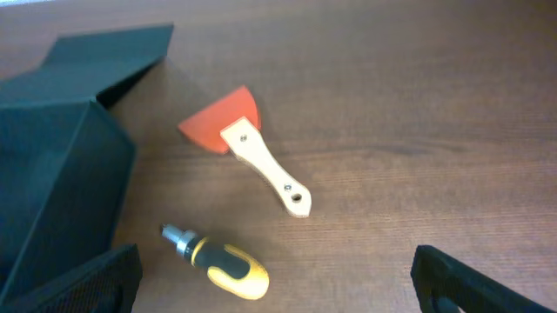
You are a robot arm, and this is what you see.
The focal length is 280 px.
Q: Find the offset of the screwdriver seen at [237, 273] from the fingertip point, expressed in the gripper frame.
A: left 3.0 cm, down 10.1 cm, forward 8.7 cm
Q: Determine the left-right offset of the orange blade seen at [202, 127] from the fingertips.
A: left 8.7 cm
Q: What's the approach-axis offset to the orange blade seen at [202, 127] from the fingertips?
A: 23.9 cm
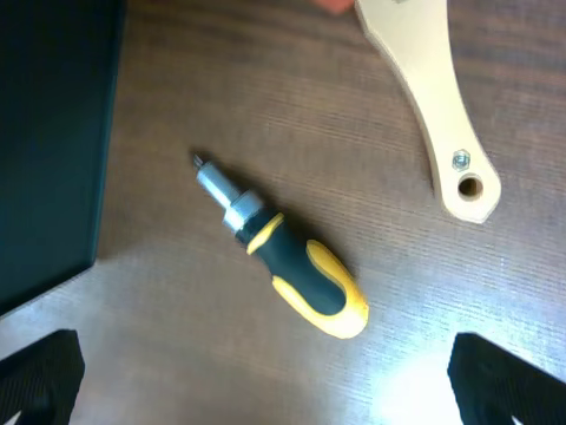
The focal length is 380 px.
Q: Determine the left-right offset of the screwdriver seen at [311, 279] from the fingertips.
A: right 2.1 cm
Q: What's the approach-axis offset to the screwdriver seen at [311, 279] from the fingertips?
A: 7.6 cm
